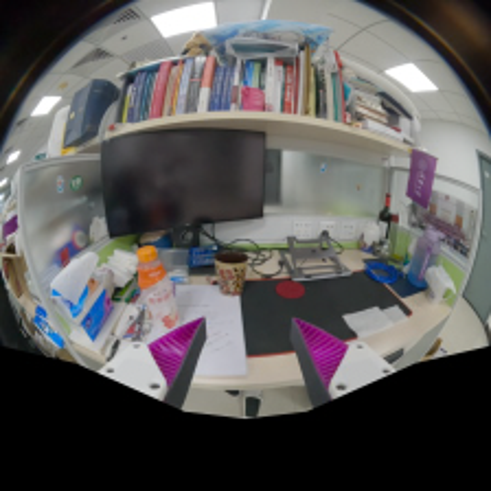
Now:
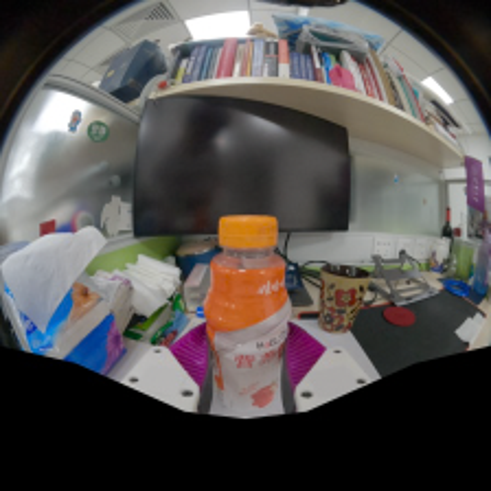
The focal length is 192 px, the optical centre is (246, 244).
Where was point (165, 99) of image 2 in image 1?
[115, 140]
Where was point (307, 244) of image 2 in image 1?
[234, 227]
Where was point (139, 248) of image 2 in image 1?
[114, 244]
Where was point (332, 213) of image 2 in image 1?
[246, 206]
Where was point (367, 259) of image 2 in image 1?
[287, 238]
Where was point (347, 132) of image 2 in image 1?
[266, 136]
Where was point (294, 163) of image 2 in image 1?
[212, 173]
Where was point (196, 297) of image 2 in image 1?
hidden
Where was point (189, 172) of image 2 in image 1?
[138, 192]
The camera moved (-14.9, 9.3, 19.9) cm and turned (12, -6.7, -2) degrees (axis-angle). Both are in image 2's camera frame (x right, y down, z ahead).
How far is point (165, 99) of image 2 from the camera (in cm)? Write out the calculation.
Same point in image 1: (115, 140)
Lens distortion: too large to triangulate
Depth by eye ≈ 31.0 cm
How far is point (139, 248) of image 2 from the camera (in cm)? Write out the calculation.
Same point in image 1: (114, 244)
Lens distortion: too large to triangulate
Depth by eye ≈ 38.1 cm
